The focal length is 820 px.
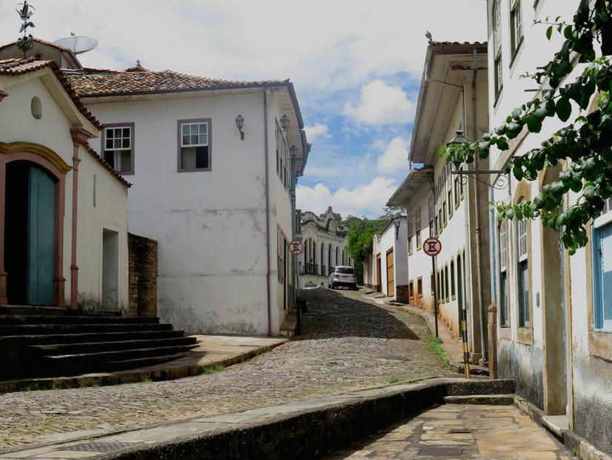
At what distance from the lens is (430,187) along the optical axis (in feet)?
83.2

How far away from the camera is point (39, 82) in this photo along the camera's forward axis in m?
14.7

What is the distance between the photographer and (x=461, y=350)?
16660 mm

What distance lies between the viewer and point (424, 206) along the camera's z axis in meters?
28.0

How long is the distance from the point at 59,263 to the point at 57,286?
42cm

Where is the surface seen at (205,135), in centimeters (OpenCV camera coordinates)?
(-265, -250, 2185)

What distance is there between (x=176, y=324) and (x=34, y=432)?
49.3 feet

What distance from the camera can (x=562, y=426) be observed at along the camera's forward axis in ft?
24.1

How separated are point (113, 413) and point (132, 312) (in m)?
12.2

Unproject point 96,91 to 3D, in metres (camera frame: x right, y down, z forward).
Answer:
(-5.66, -3.74, 22.40)

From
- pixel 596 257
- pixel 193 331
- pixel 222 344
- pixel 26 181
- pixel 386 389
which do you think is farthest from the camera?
pixel 193 331

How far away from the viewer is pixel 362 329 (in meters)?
22.1

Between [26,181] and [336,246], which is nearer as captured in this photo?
[26,181]

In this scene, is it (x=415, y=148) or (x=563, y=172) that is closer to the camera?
(x=563, y=172)

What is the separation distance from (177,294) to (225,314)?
1.45 meters

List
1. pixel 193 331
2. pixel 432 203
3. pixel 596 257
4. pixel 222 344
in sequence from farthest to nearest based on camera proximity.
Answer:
1. pixel 432 203
2. pixel 193 331
3. pixel 222 344
4. pixel 596 257

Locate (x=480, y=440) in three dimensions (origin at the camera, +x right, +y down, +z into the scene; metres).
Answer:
(1.61, 1.93, 7.54)

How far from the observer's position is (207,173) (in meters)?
21.7

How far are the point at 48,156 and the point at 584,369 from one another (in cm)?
1097

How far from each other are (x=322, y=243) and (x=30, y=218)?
174ft

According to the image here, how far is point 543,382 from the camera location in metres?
8.46

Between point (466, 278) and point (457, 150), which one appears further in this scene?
point (466, 278)

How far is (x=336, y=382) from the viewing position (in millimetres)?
11950
